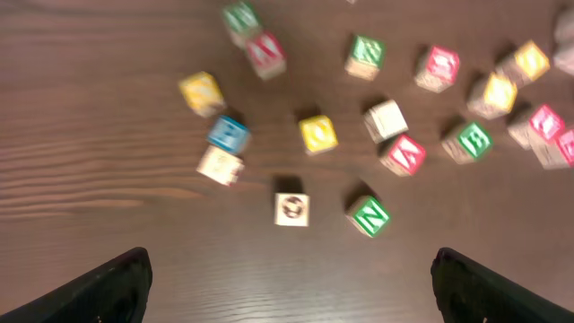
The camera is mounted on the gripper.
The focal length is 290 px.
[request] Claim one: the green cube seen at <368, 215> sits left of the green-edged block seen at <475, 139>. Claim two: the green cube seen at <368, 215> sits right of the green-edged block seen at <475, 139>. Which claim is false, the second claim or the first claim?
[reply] The second claim
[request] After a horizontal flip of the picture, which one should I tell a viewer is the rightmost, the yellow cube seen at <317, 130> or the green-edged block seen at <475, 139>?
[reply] The yellow cube
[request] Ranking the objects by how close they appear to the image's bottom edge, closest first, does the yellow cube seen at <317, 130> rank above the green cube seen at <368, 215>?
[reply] No
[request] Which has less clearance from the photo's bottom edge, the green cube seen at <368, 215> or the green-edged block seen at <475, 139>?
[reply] The green cube
